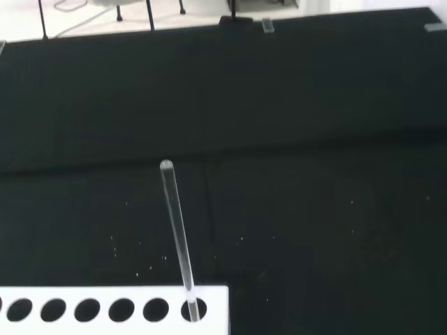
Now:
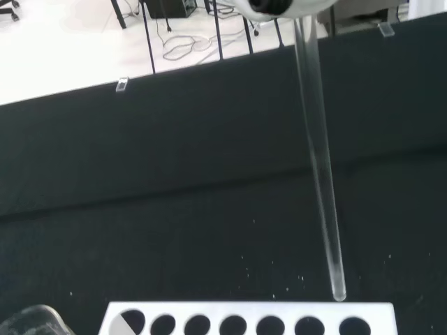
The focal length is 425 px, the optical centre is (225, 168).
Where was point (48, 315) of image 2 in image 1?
out of view
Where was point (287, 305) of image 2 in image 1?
[139, 289]
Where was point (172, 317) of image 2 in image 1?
[30, 301]
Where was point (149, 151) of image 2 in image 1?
[23, 124]
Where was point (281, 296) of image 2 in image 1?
[142, 275]
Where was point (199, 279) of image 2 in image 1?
[67, 260]
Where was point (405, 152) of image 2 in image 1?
[267, 146]
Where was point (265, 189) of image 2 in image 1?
[141, 173]
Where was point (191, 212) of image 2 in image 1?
[64, 192]
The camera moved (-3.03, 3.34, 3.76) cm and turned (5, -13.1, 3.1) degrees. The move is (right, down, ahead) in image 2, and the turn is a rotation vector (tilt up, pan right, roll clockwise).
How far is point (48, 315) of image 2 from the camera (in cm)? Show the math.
In image 1: out of view, so can't triangulate
Estimated depth: about 36.6 cm
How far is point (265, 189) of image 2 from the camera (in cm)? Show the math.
In image 1: (141, 173)
Lens distortion: small
Without the rotation = (141, 173) rotated by (-5, 13.1, -3.1) degrees = (240, 212)
Parallax in x = 240 - 265 = -25 px
Pixels from centre = 240 - 225 = 15 px
Depth = (focal length * move right - pixels from centre * move ahead) / parallax = (425 * (-3.03) - 15 * 3.76) / (-25) = (-1287.75 - 56.4) / (-25) = -1344.15 / (-25) = 53.8 cm
